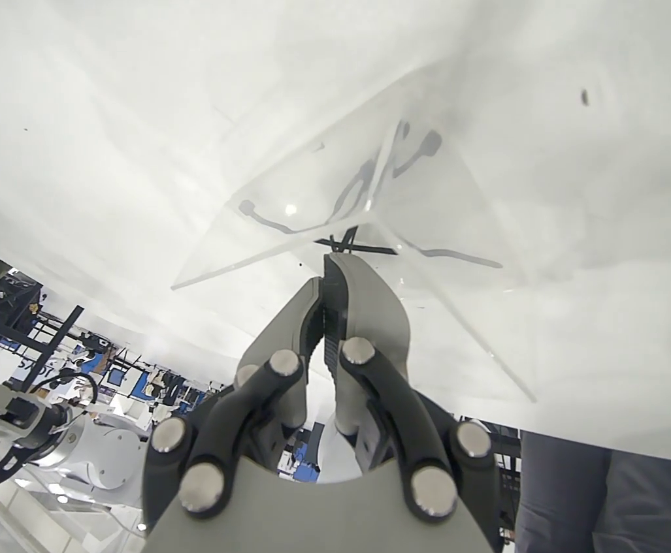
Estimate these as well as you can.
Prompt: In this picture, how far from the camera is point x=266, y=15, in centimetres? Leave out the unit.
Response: 6.2

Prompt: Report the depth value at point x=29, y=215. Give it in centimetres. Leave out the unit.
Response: 20.3

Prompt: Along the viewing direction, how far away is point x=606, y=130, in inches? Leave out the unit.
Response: 2.5

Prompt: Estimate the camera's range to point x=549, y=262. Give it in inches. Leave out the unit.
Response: 3.9

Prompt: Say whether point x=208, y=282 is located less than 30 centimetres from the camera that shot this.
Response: yes

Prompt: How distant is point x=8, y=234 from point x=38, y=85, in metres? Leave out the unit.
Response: 0.271

